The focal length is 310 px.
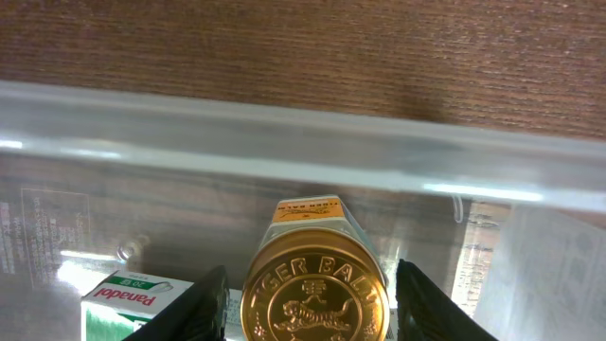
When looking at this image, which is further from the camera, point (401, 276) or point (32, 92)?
point (32, 92)

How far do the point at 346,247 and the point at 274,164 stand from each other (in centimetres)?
6.2

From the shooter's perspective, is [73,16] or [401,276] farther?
[73,16]

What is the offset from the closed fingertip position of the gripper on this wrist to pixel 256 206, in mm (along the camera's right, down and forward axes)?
(-19, -19, 38)

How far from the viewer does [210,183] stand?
0.132 meters

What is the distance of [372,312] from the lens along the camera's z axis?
7.1cm

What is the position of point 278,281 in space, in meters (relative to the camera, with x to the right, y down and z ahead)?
(-0.005, 0.026, 0.072)

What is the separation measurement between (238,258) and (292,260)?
7.2 cm

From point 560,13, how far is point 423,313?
0.124 metres

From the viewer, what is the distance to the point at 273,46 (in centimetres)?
12.1

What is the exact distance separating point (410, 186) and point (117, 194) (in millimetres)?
127

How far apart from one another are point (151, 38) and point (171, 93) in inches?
0.89

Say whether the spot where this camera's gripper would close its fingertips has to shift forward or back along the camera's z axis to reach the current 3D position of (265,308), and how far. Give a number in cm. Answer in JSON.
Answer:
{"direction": "back", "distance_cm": 2.3}

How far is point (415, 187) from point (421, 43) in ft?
0.189

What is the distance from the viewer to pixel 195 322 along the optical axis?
0.069 meters

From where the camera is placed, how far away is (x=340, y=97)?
0.407ft

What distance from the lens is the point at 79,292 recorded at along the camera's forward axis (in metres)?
0.143

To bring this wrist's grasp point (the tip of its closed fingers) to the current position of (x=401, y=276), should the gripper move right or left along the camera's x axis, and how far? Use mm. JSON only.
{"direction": "right", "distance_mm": 29}

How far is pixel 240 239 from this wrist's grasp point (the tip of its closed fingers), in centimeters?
4.9

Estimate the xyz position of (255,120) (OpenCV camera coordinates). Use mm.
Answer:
(-18, -20, 126)

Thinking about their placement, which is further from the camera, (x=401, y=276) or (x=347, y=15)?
(x=347, y=15)

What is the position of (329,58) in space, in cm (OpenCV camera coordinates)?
(1.1, -4.4, 12.1)

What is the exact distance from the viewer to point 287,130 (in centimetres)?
12.7

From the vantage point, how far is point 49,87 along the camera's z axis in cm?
12.7

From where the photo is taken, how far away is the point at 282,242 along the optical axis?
7.9cm
